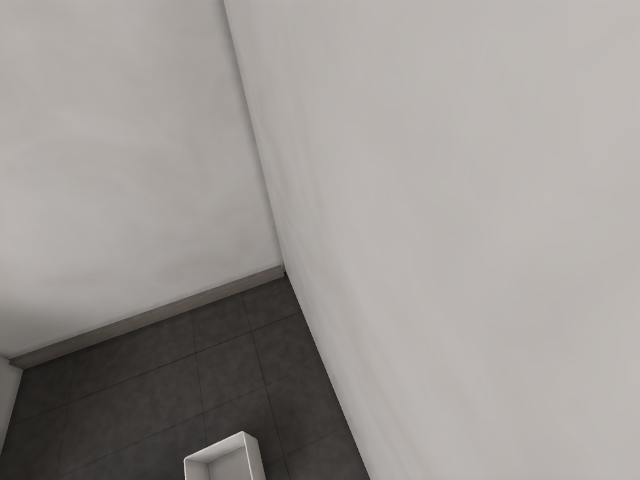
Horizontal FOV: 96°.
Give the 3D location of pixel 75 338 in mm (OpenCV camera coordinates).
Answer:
(-1278, 515, 1494)

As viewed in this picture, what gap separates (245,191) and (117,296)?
2.797 feet

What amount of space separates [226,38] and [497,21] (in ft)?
3.18

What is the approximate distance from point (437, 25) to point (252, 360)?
156.0cm

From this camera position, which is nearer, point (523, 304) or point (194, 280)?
point (523, 304)

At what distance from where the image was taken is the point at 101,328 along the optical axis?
1.52 m

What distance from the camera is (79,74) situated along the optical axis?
799mm

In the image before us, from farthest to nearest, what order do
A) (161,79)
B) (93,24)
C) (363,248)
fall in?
(161,79)
(93,24)
(363,248)

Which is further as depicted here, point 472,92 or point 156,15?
point 156,15

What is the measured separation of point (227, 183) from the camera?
1.22 metres

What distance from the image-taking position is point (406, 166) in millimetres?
236

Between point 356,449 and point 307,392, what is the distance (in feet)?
1.01

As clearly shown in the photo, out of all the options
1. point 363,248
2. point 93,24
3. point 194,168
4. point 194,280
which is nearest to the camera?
point 363,248

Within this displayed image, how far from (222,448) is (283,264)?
0.94 m

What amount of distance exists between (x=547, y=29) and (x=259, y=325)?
1639 mm

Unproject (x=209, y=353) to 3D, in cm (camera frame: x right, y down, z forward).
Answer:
(-58.1, 59.7, 150.4)

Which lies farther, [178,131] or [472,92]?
[178,131]

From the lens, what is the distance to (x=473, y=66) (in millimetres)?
151

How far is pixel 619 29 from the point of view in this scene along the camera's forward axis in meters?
0.10

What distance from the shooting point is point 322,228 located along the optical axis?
57.1 centimetres

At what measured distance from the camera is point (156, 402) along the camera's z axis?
1362 millimetres

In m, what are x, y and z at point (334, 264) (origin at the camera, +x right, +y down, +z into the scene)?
(0.029, 0.049, 0.573)

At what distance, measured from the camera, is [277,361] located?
1.46 metres
